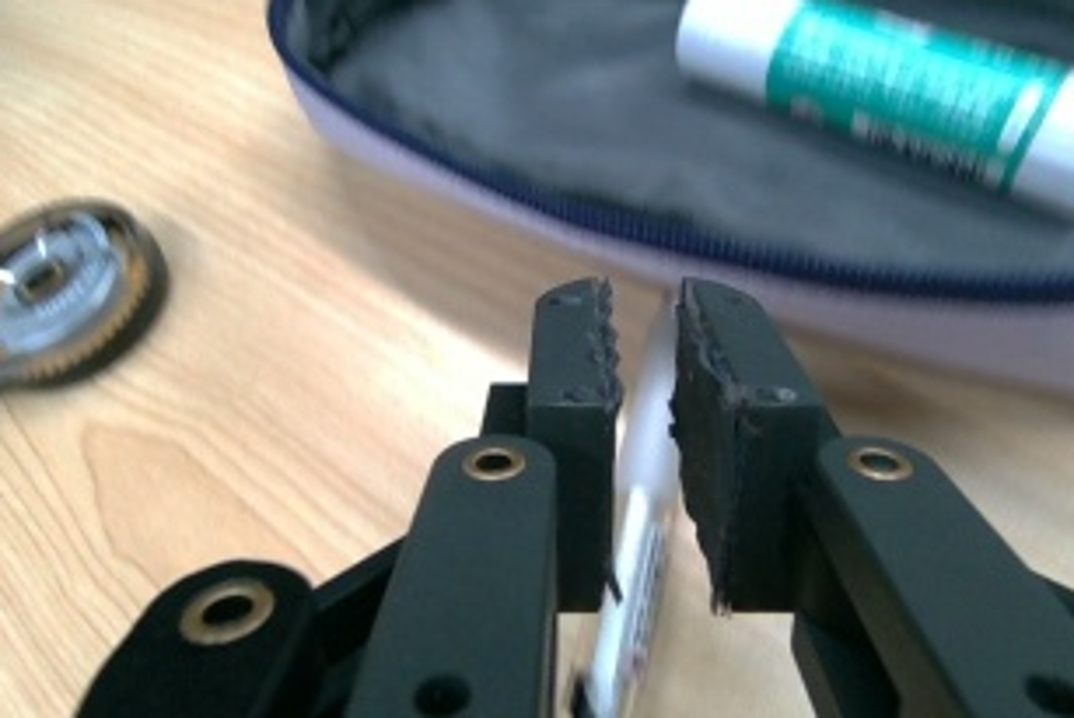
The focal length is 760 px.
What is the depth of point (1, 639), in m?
0.145
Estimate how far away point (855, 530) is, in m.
0.062
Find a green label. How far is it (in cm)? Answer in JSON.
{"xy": [907, 89], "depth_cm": 15.6}
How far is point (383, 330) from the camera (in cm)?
17.4
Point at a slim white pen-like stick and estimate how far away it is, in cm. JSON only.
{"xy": [641, 471], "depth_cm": 13.8}
